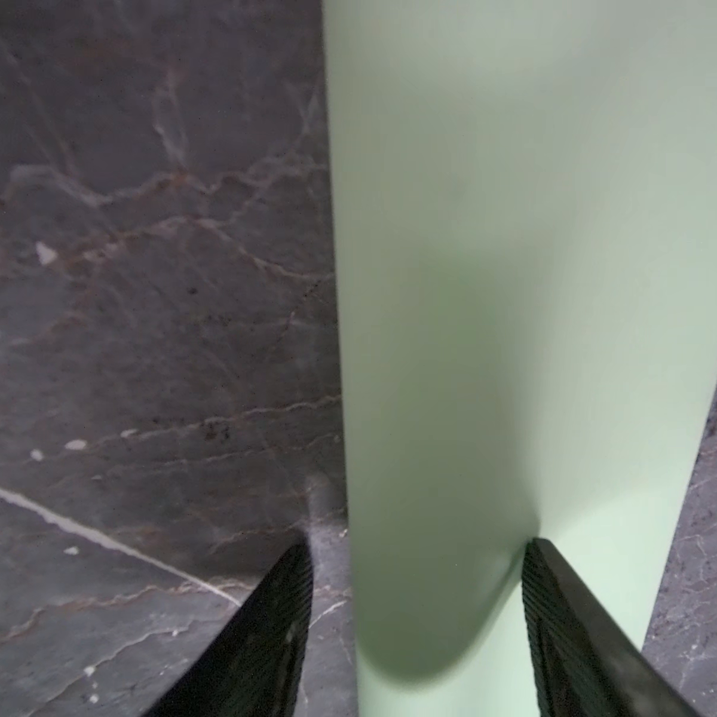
(1) Can you tell me how I should move the hand, sideways, vertically and forward or back, to get to the green sheet at (x=480, y=382)? Roughly is fine.
Solution: 0.01 m to the right / 0.04 m up / 0.01 m forward
